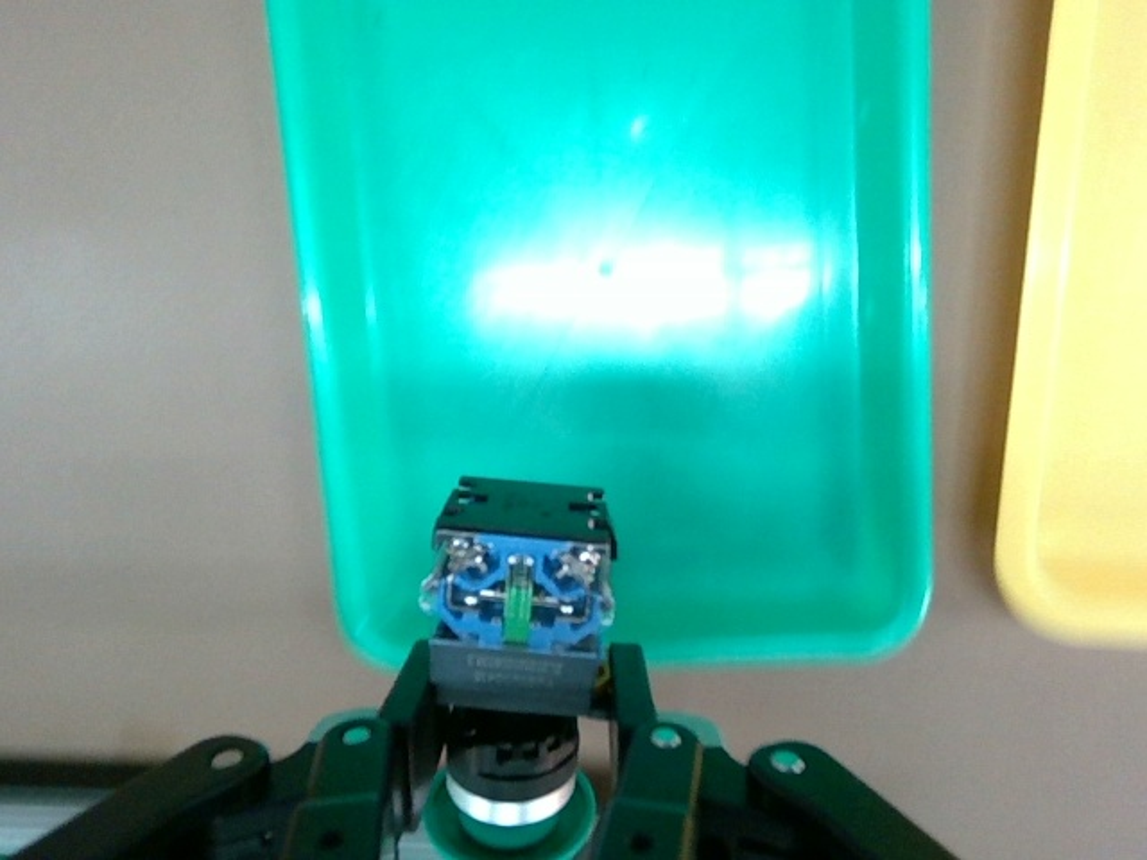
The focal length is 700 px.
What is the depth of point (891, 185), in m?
0.27
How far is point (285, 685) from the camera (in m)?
0.34
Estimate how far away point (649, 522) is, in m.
0.31
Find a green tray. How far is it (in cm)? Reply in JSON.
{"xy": [771, 215], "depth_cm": 28.8}
